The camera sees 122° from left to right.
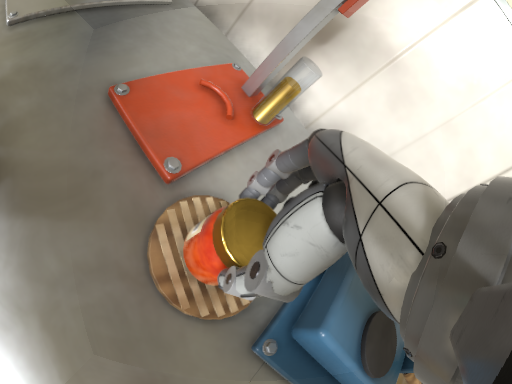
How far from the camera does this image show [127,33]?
1.001ft

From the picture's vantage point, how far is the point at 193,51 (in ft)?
1.248

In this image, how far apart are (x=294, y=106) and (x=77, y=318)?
52.9 centimetres

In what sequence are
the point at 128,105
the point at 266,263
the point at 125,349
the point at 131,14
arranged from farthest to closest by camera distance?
the point at 131,14 → the point at 128,105 → the point at 125,349 → the point at 266,263

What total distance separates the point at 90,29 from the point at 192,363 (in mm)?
485

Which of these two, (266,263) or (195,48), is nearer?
(266,263)

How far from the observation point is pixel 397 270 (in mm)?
52

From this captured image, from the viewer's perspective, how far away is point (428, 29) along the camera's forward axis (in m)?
0.275

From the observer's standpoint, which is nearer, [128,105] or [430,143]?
[128,105]

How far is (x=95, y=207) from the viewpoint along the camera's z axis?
0.198 meters

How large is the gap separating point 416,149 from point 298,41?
1.003ft

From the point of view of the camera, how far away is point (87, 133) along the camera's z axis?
0.217 meters

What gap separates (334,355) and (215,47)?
0.549 metres

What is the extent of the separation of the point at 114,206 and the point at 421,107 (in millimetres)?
501

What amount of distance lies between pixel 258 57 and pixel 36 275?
1.834 ft

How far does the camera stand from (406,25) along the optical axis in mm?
295

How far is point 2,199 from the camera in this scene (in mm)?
136

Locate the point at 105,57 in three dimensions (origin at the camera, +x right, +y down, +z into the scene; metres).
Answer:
(-0.219, -0.196, 0.264)

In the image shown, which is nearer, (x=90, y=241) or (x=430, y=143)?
(x=90, y=241)

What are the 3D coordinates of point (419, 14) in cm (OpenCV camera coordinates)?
(28.6, -31.1, 26.9)

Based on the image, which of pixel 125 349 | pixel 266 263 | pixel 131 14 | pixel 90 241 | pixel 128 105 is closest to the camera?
pixel 266 263

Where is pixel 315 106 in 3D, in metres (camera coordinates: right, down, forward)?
(0.127, -0.183, 0.482)

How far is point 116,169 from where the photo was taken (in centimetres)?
22.6
